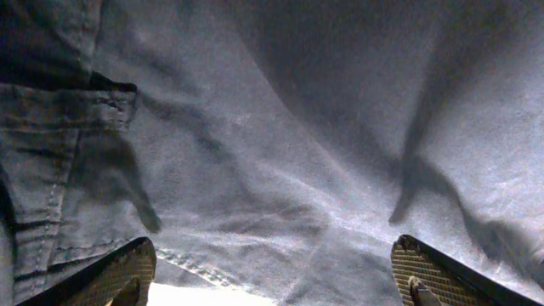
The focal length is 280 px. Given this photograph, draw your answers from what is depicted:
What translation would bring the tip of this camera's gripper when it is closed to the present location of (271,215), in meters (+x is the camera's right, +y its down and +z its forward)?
(0.000, -0.007, 0.023)

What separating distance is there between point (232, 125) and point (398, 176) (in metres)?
0.071

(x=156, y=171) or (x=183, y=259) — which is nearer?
(x=156, y=171)

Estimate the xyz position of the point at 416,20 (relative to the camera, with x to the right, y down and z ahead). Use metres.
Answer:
(0.041, -0.038, 0.078)

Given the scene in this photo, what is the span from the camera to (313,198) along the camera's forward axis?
0.383 feet

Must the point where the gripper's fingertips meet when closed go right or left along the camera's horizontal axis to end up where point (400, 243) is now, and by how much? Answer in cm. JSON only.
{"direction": "right", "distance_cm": 4.2}

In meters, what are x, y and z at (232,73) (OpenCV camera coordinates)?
(-0.012, -0.024, 0.082)

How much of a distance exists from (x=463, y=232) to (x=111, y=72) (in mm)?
163

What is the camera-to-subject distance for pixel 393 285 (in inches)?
5.95

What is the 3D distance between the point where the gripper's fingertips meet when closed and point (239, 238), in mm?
33

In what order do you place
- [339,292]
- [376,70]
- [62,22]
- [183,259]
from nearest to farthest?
[62,22] < [376,70] < [183,259] < [339,292]

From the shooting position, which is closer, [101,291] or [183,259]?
[101,291]

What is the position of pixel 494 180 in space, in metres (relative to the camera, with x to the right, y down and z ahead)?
(0.097, 0.012, 0.120)

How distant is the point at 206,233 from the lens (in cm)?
12.0

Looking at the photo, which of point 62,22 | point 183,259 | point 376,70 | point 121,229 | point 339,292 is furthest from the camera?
point 339,292

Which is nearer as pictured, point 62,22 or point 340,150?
point 62,22

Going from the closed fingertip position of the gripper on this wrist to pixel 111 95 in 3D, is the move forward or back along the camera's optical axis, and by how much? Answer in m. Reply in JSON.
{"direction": "back", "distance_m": 0.018}

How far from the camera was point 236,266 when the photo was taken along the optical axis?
0.136 meters

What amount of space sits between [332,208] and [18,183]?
11.3 centimetres

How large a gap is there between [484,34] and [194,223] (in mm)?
120

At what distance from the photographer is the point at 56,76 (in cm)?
7.2

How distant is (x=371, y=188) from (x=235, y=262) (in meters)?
0.074

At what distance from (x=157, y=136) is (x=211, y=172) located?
0.023 m

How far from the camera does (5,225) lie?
0.091 m

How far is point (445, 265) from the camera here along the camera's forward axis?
73 mm

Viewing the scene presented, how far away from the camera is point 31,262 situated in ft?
0.340

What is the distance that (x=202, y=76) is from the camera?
0.081 metres
